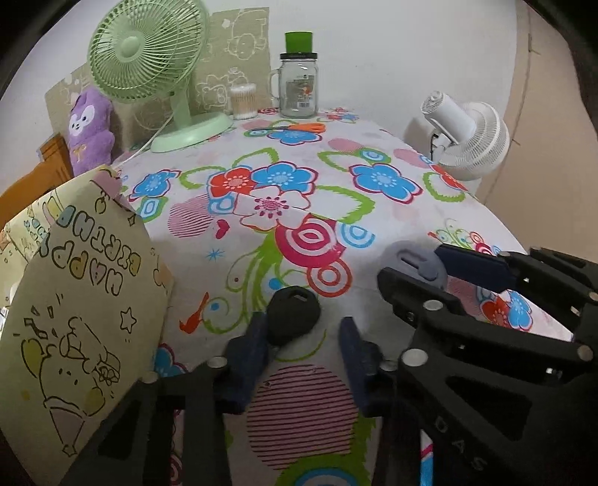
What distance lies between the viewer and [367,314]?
0.13 m

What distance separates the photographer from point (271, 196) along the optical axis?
0.21m

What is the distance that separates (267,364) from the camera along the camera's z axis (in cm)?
11.5

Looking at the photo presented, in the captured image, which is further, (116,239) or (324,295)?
(324,295)

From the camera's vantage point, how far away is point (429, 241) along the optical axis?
0.17 m

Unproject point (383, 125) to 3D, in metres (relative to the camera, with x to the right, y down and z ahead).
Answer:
(0.254, -0.422, 0.590)

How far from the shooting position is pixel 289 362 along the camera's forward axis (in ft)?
0.38

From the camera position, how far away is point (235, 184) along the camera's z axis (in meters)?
0.23

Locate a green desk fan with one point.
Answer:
(149, 63)

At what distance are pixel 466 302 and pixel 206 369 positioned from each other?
0.545 ft

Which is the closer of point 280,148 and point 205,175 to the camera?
point 205,175

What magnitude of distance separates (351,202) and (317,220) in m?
0.04

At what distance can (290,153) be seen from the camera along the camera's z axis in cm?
27.2

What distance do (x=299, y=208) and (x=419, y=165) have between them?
19.7 cm

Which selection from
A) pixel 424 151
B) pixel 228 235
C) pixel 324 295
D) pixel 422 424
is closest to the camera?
pixel 422 424

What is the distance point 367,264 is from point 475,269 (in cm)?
7.5

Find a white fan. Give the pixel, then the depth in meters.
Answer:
(467, 136), 0.449 meters

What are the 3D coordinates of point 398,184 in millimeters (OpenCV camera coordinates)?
(107, -85, 228)

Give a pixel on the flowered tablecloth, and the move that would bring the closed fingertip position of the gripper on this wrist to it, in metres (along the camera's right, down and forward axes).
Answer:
[283,202], offset (-0.016, -0.089, 0.074)

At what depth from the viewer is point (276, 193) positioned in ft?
0.70

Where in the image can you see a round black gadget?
(293, 314)
